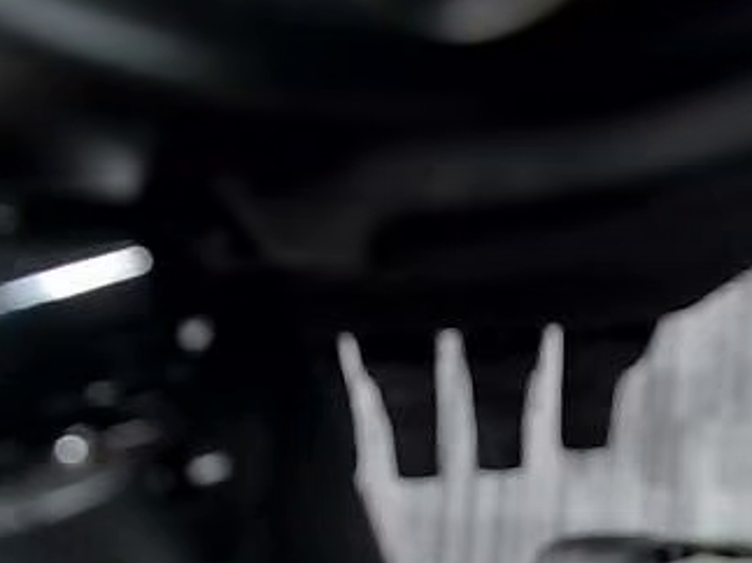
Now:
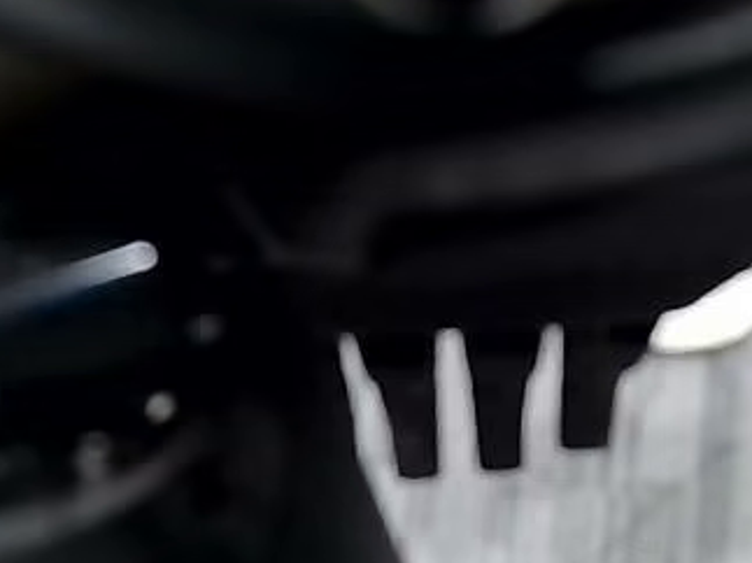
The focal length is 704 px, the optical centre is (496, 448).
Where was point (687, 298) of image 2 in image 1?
on the gripper
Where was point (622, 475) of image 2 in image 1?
out of view
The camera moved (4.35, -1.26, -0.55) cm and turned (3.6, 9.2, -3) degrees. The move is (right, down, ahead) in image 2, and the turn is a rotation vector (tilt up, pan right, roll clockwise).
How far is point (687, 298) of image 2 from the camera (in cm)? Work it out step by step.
Match in image 1: it moves with the camera, so can't triangulate
Depth by eye ~ 7.5 cm
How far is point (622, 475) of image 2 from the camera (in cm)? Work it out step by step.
Match in image 1: out of view, so can't triangulate
Depth by eye ~ 64.3 cm
